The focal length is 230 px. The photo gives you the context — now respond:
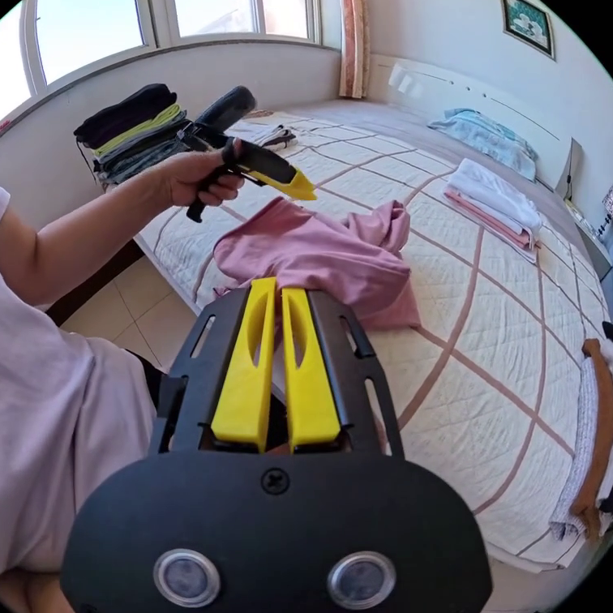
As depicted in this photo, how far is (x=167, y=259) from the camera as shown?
21.50 inches

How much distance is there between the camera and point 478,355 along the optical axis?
0.34 metres

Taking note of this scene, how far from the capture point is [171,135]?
775 millimetres

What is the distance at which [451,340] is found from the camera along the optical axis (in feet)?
1.18

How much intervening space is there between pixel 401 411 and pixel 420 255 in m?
0.34

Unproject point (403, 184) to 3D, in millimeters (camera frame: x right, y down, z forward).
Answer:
(337, -412, 681)

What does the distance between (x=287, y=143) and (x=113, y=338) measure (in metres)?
1.56

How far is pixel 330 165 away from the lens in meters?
0.74

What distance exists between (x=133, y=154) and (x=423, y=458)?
4.566 feet

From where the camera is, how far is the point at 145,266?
153.9 cm

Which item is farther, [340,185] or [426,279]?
[340,185]

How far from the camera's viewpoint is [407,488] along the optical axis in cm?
4.3

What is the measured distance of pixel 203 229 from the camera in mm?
510

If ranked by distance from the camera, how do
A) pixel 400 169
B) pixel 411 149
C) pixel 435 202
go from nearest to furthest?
pixel 435 202 < pixel 400 169 < pixel 411 149

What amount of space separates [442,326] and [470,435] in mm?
192

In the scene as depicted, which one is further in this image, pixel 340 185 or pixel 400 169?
pixel 400 169

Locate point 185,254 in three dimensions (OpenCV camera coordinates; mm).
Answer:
(-300, -133, 507)

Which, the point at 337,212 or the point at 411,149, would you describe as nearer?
the point at 337,212

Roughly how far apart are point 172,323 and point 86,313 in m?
0.93

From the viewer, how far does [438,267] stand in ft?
1.50

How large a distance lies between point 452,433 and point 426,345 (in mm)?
151

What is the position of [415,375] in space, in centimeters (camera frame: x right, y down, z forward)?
(17.3, 10.5, 32.7)

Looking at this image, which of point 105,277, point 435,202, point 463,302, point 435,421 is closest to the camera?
point 435,421
